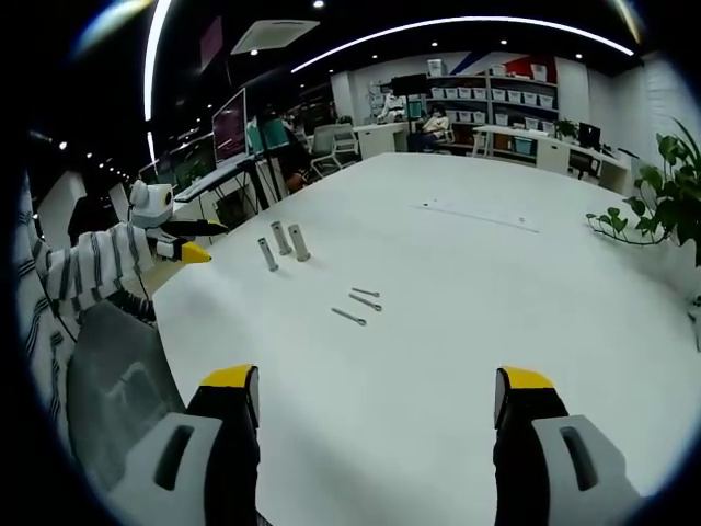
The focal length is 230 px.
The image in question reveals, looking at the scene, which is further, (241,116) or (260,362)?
(241,116)

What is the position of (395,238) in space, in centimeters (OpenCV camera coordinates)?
(5.8, -5.4, 41.5)

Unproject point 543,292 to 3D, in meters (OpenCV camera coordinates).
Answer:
(0.249, 0.033, 0.250)

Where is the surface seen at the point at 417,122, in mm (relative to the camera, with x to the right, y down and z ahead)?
(937, -2541, 3394)

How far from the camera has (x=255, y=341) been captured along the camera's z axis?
0.27 m

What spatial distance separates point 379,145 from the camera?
3.20m

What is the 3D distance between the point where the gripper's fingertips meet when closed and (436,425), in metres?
0.10

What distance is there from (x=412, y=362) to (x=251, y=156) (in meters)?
0.71

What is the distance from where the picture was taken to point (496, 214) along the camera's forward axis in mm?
433

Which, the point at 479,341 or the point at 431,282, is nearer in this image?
the point at 479,341

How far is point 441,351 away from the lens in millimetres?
225

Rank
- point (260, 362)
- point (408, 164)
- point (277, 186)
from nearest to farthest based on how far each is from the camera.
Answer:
point (260, 362) < point (408, 164) < point (277, 186)

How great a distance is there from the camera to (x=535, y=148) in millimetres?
3147

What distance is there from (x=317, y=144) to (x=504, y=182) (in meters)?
2.40

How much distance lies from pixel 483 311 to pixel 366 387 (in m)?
0.16

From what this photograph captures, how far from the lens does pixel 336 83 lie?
4.76 metres

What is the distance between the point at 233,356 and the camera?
25.5 centimetres

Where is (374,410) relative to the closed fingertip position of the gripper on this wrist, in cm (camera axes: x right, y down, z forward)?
(0.5, 7.0, 6.1)

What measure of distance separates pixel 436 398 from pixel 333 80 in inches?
273.93

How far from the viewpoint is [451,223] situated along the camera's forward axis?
429 millimetres

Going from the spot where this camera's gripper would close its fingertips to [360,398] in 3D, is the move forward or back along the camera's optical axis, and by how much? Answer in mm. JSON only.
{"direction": "forward", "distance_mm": 73}

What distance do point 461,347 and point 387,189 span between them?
0.52 metres

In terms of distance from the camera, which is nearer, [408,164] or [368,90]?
[408,164]

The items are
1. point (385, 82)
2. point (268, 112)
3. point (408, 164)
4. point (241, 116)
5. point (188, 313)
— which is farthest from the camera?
point (385, 82)

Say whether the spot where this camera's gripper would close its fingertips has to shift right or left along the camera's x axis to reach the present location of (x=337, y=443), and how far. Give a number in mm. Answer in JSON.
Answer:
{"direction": "left", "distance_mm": 27}

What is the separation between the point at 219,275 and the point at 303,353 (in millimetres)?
304

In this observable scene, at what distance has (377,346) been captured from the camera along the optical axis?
0.24 meters
